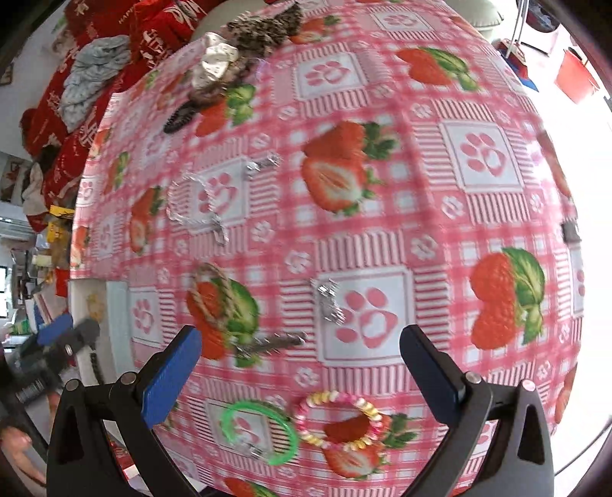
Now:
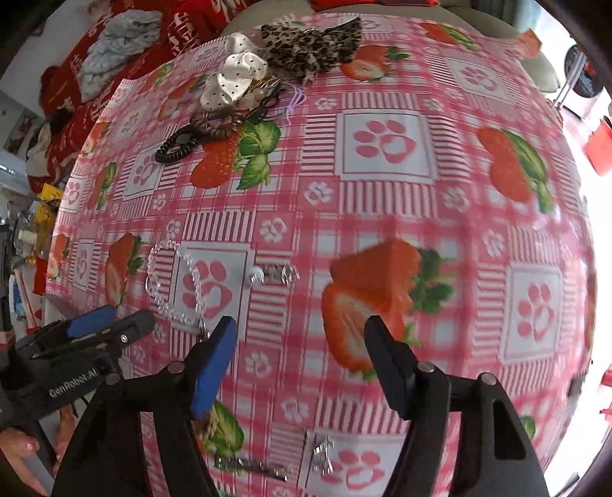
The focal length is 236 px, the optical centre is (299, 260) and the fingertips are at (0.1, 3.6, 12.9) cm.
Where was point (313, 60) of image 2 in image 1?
[269, 38]
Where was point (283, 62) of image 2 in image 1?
[248, 45]
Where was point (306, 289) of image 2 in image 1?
[288, 166]
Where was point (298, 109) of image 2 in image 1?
[265, 71]
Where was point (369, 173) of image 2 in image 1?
[319, 93]
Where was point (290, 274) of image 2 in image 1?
[276, 158]
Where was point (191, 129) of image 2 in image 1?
[189, 104]
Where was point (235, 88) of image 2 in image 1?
[217, 69]
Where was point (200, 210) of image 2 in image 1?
[206, 148]
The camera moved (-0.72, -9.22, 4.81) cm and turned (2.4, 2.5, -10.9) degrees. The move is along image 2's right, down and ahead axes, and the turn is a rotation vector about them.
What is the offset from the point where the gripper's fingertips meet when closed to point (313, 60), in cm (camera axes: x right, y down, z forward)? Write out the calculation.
In image 1: (269, 38)
Lens distortion: too large to triangulate
Depth by eye ≈ 15.3 cm
Right of the camera ≈ 1.2 cm
Down from the camera ≈ -17.9 cm
Offset = (right, down, depth) - fingertips = (1.2, -17.9, 15.3) - (0.1, 3.6, 12.9) = (1.1, -21.5, 2.4) cm
Between the fingers? no
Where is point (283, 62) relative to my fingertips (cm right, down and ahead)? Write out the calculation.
In image 1: (248, 45)
Lens distortion: too large to triangulate
Depth by eye ≈ 16.8 cm
Right of the camera ≈ -1.6 cm
Down from the camera ≈ -19.2 cm
Offset = (right, down, depth) - fingertips = (-1.6, -19.2, 16.8) - (0.1, 3.6, 12.9) = (-1.7, -22.8, 3.9) cm
Between the fingers? no
